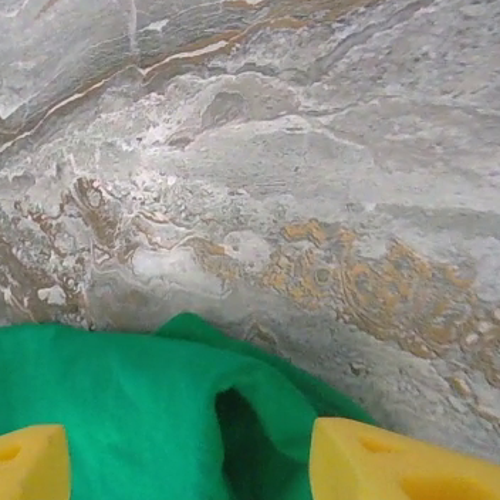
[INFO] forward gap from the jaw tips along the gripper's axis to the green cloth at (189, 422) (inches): 1.9
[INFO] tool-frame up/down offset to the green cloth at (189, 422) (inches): 1.6 down
